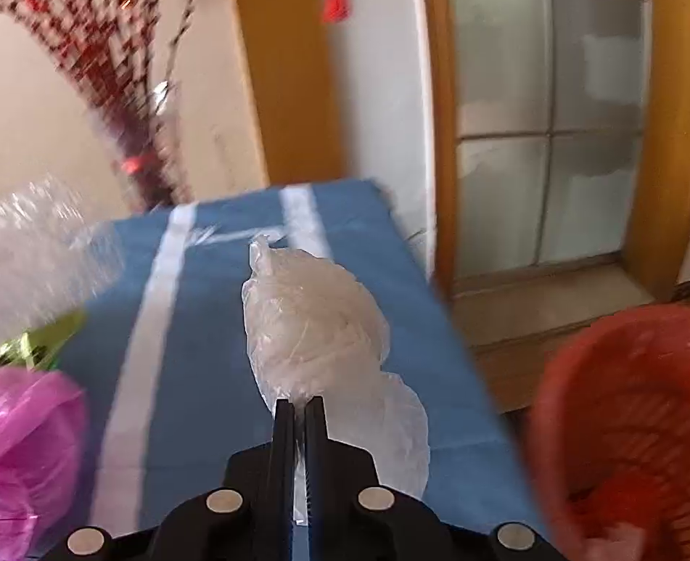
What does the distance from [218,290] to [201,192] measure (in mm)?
605

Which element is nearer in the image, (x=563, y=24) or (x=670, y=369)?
(x=670, y=369)

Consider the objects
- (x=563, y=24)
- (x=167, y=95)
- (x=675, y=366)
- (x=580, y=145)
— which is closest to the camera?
(x=675, y=366)

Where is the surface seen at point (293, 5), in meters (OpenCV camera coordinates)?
(-0.081, -0.503, 0.703)

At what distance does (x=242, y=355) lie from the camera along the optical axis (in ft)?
0.924

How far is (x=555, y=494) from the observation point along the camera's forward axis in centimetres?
18.8

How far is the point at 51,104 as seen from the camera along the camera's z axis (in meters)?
0.707

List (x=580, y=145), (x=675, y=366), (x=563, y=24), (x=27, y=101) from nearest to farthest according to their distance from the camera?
(x=675, y=366) < (x=27, y=101) < (x=563, y=24) < (x=580, y=145)

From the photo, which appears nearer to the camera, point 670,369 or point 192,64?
point 670,369

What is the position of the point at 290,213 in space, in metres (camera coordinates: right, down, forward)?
(-0.055, -0.068, 0.453)

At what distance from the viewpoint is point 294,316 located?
14.0 centimetres

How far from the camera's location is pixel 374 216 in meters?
0.433

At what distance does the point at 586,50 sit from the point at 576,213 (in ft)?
1.897

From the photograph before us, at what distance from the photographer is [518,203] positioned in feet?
4.553

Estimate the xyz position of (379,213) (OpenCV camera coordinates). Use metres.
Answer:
(0.035, -0.066, 0.439)

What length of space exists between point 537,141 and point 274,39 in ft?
2.985

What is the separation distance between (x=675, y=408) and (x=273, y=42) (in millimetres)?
812

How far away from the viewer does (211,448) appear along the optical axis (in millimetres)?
221

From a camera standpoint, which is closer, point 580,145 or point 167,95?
point 167,95

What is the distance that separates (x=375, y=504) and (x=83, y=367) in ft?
0.924

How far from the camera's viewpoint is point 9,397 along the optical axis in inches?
7.68

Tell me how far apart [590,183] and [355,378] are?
5.180ft

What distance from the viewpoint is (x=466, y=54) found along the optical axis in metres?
1.097
